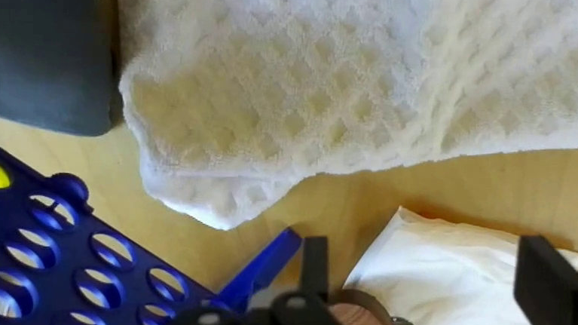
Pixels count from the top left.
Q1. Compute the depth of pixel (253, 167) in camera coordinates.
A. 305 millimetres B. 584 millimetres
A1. A.

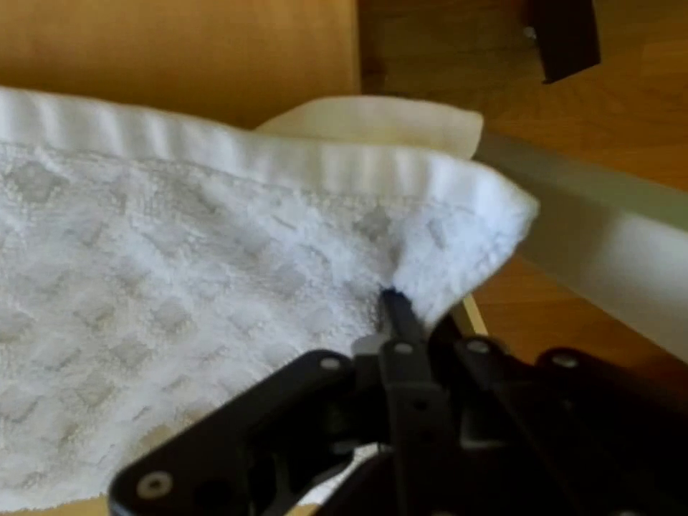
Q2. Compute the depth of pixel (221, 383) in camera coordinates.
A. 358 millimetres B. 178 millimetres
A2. B.

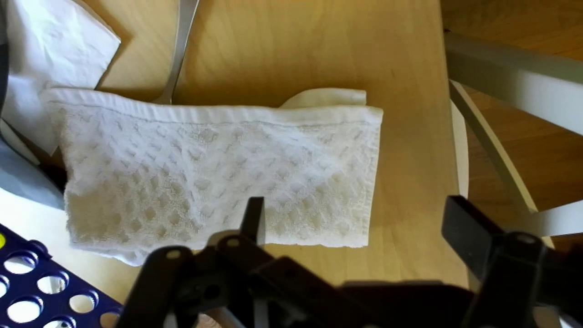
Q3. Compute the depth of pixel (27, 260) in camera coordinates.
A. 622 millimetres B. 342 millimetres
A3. B.

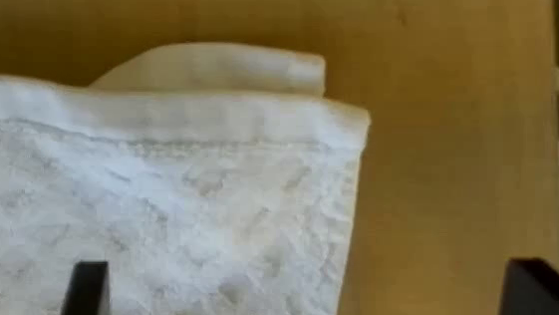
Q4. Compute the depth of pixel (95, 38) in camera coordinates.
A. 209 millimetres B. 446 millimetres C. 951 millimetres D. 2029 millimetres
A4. A.

